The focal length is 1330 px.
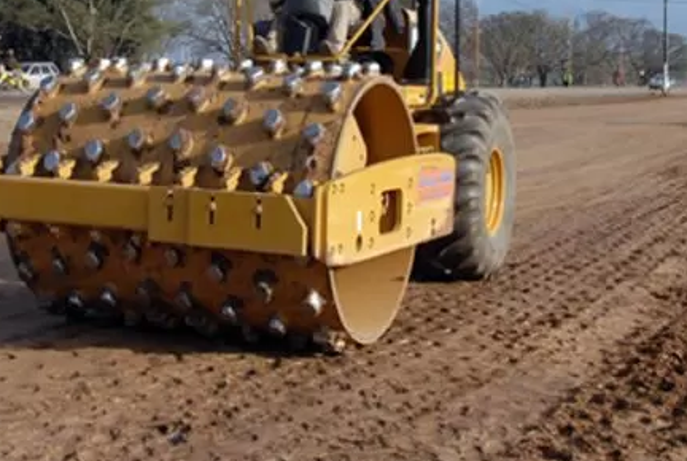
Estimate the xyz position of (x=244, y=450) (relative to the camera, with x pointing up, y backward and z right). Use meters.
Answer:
(-0.87, -5.37, -0.40)

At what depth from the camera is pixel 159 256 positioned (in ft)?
21.9

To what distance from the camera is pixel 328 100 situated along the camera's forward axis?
251 inches

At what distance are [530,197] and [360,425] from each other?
35.5ft

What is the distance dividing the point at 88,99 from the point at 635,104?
54.3 m

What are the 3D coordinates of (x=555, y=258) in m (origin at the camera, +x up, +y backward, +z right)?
(-0.21, -10.96, 1.69)

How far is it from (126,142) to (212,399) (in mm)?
1425

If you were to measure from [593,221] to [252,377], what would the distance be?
25.6 feet

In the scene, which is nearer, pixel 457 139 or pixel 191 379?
pixel 191 379

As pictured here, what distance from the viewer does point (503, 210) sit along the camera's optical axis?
10065 millimetres

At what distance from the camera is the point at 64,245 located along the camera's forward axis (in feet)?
22.8

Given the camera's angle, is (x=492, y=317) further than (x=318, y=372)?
Yes

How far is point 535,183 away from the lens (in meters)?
18.4

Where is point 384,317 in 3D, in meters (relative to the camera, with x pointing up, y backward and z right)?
(-0.47, -7.39, 0.22)

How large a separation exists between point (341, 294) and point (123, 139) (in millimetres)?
1370

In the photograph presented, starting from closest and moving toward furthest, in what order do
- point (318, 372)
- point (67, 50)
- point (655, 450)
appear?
point (655, 450), point (318, 372), point (67, 50)

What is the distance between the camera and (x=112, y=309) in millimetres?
7113

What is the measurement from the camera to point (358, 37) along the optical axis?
28.0 feet

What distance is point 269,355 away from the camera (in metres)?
6.94

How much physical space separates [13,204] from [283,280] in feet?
4.66

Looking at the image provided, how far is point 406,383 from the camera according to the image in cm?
656

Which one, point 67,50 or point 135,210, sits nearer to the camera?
point 135,210

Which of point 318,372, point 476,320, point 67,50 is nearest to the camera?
point 318,372
